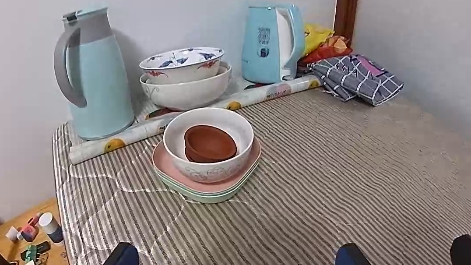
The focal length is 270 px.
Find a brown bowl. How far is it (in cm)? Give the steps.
Position in the image: (209, 143)
Endpoints: (185, 144), (235, 144)
Span in the image = 235 - 185 = 50 px
Physical span ≈ 7.0 cm
Distance from the camera = focal length × physical span / span in the image = 270 × 7.0 / 50 = 37.8 cm
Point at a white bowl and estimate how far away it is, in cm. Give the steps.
Position in the image: (225, 120)
Endpoints: (164, 145), (251, 145)
Span in the image = 251 - 164 = 87 px
Physical span ≈ 11.7 cm
Distance from the camera = focal length × physical span / span in the image = 270 × 11.7 / 87 = 36.3 cm
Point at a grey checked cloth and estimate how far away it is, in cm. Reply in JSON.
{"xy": [352, 76], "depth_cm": 63.2}
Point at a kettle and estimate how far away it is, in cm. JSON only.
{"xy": [89, 66], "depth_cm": 38.0}
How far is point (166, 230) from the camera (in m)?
0.33
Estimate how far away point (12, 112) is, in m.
0.42
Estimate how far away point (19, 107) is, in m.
0.43
